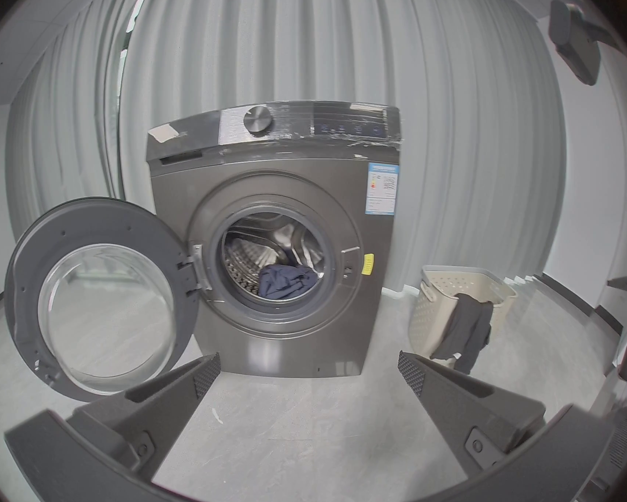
the surface at (275, 93) depth estimate (cm):
78.0
nearer item, the surface at (306, 251) vs the blue garment at (286, 280):
blue garment at (286, 280)
the surface at (194, 273) distance to camera (cm):
42.5
